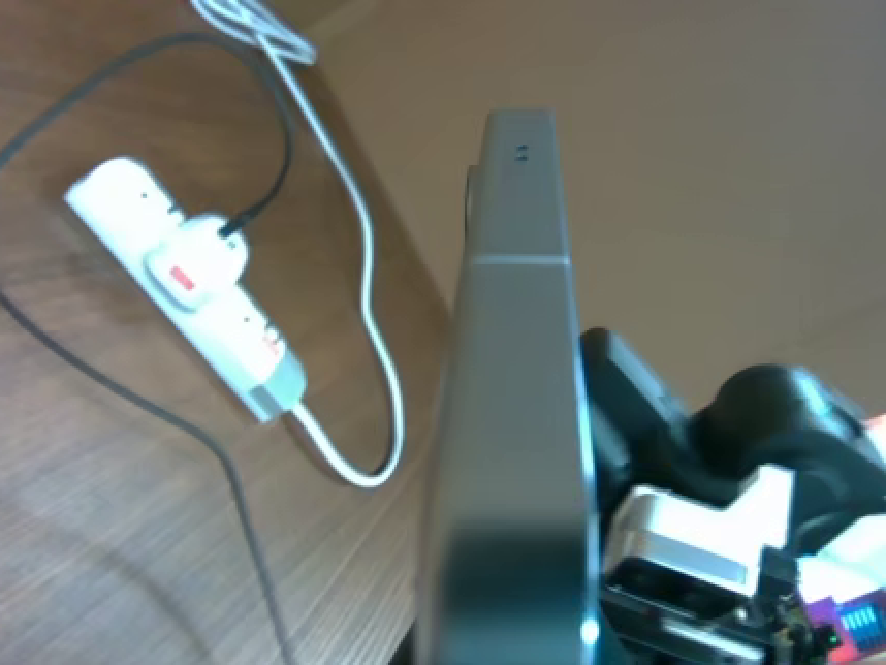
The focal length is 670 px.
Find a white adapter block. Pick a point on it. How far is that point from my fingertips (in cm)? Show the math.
Where the fingertips would meet: pixel (500, 610), depth ≈ 9.5 cm
White adapter block: pixel (182, 261), depth ≈ 42.5 cm
Ahead = object depth − fingertip depth = 42.5 − 9.5 = 33.0 cm
Right of the fingertips ≈ -20.6 cm
Down from the fingertips ≈ -10.5 cm
Straight-line distance = √(ahead² + right² + down²) = √(33.0² + (-20.6)² + (-10.5)²) = 40.3 cm
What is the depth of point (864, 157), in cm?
77.4
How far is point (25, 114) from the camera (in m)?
0.421
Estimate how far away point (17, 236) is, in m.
0.383
